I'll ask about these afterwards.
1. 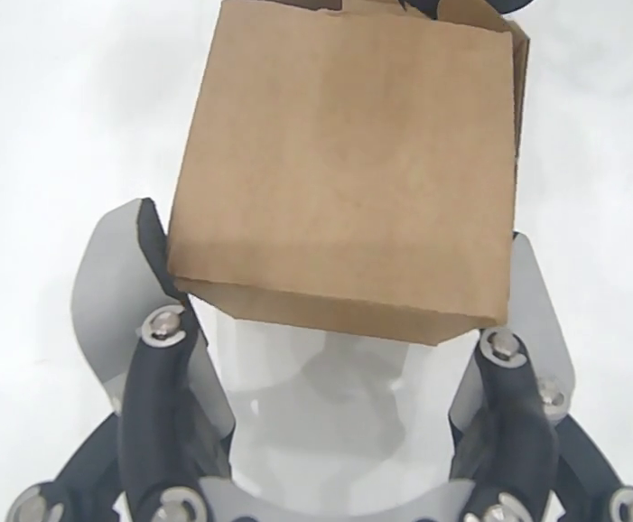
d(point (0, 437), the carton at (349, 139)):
17.8 cm.
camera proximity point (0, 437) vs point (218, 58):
Point (218, 58).
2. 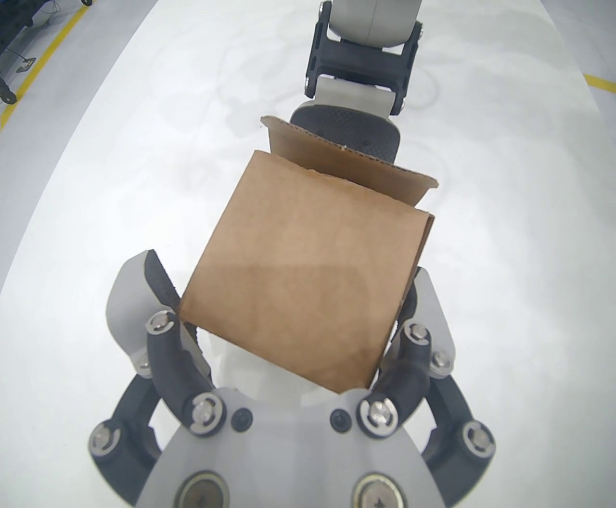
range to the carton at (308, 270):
9.4 cm.
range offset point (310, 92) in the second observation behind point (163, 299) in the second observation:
2.3 cm.
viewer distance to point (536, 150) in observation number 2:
21.3 cm.
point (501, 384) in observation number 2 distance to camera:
15.2 cm.
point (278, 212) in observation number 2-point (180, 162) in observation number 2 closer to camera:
Point (278, 212) in observation number 2.
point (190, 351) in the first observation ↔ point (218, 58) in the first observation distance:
7.5 cm.
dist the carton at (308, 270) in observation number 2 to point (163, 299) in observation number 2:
5.8 cm.
